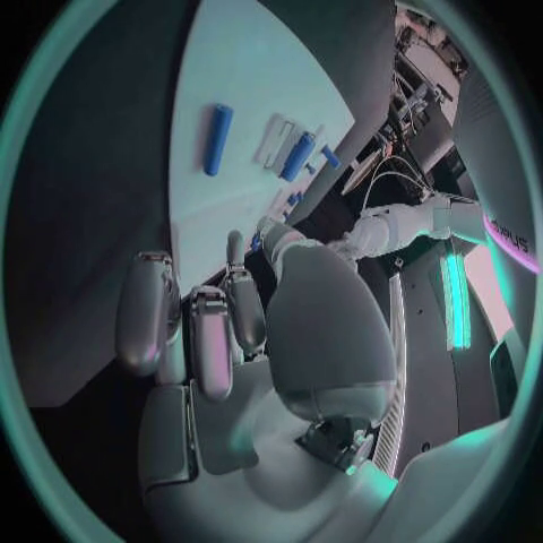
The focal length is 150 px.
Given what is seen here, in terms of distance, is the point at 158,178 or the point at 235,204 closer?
the point at 158,178

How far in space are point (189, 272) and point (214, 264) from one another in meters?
0.076

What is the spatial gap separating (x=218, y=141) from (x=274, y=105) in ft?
0.244

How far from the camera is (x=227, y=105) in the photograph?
91 millimetres

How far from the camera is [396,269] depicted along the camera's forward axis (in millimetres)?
2512

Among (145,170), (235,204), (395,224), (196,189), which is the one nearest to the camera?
(145,170)

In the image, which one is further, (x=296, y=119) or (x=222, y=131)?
(x=296, y=119)

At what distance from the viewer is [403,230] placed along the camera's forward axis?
1.026 feet

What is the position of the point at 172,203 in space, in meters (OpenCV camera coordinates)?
(-0.091, -0.052, 0.123)

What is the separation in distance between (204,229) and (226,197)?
48mm

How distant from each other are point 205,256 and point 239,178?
13.9 centimetres

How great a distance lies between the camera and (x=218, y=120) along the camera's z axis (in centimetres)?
8.4

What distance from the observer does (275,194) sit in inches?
11.40

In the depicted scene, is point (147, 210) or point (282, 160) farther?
point (282, 160)

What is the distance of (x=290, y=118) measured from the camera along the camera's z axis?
146 mm

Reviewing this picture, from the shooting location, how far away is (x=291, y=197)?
1.093 feet

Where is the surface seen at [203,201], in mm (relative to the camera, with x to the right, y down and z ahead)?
(-74, -64, 159)

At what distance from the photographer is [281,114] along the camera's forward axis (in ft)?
0.440

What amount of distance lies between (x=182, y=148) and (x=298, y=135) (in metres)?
0.133

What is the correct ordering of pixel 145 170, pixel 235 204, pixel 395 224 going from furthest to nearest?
pixel 395 224
pixel 235 204
pixel 145 170

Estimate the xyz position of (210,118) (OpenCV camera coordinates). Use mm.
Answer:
(-44, -96, 91)

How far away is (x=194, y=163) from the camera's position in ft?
0.368

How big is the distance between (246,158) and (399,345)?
2.572 meters
